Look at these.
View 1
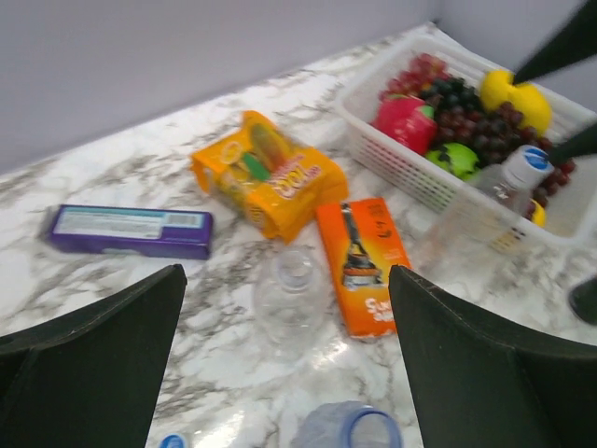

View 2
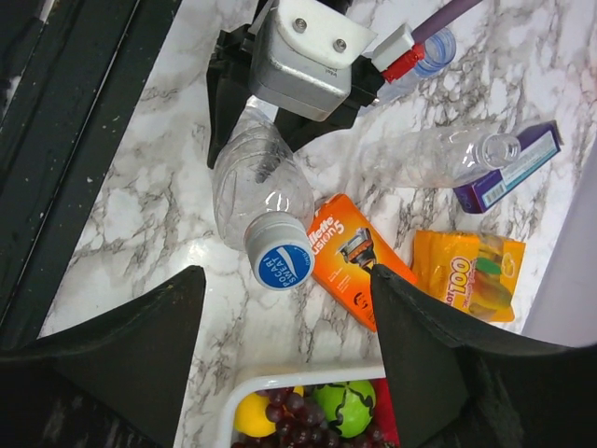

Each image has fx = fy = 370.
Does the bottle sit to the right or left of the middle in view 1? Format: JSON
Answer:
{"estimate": "right"}
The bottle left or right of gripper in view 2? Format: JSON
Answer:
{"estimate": "right"}
